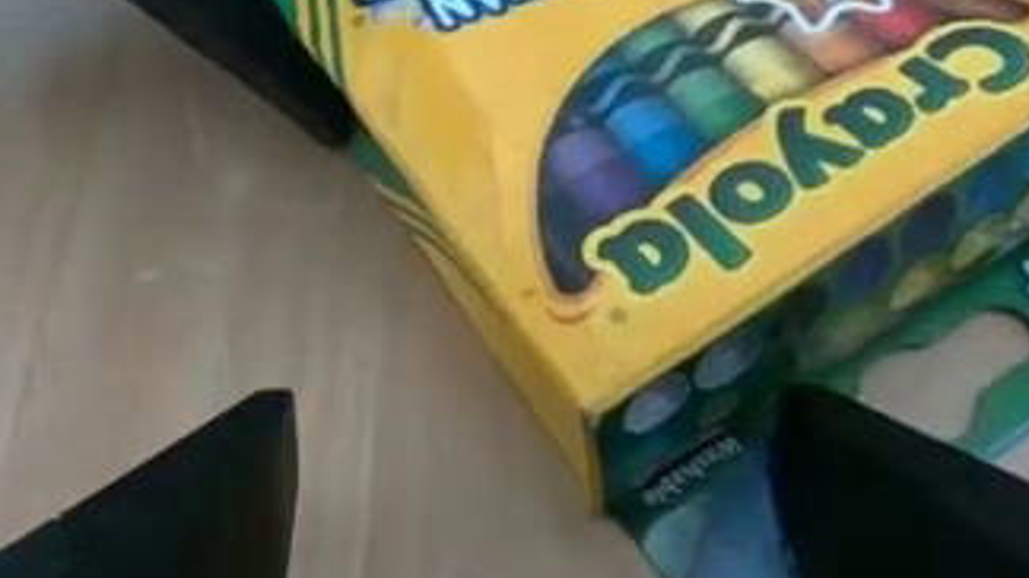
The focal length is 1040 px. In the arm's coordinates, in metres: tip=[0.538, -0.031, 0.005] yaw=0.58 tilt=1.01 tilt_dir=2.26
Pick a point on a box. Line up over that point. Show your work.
Box: at (738, 93)
Where the gripper would land: (537, 430)
Offset right in the image ≈ 0.024 m
Offset up in the image ≈ 0.025 m
Image right, in the arm's axes = (cos(yaw), sin(yaw)) = (cos(0.58), sin(0.58)) = (0.836, 0.548)
Image up, in the arm's axes = (-sin(yaw), cos(yaw)) = (-0.548, 0.836)
Move = offset right × image right + offset up × image up = 0.024 × (0.836, 0.548) + 0.025 × (-0.548, 0.836) = (0.006, 0.034) m
Goal = tip + move = (0.538, -0.031) + (0.006, 0.034) = (0.544, 0.003) m
Distance to move = √(0.006² + 0.034²) = 0.035 m
Lined up before the move (within 0.02 m)? 0.035 ≥ 0.02, so no
